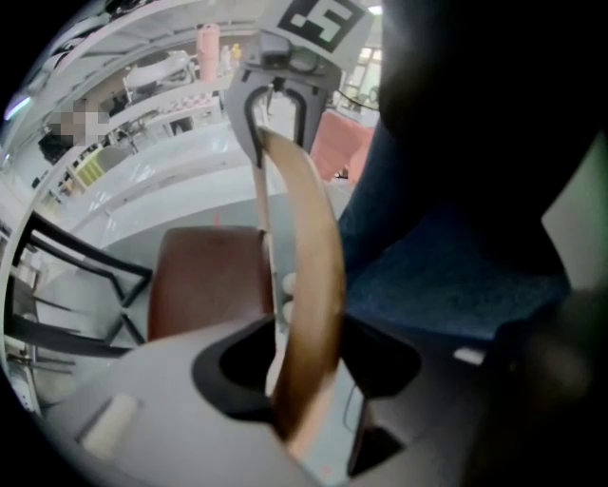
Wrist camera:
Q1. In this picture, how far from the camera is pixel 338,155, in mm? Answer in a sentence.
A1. Pixel 338,155 is at a depth of 994 mm.

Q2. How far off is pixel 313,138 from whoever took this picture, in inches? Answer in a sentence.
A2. Pixel 313,138 has a depth from the camera of 5.7 in.

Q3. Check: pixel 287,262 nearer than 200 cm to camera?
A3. yes

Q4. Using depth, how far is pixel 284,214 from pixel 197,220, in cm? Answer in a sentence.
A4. Between pixel 284,214 and pixel 197,220, the distance is 62.1 cm.

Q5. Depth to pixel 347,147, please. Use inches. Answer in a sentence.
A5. Pixel 347,147 sits 35.9 in from the camera.

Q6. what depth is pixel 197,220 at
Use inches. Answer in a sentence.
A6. Seen from the camera, pixel 197,220 lies at a depth of 32.9 in.

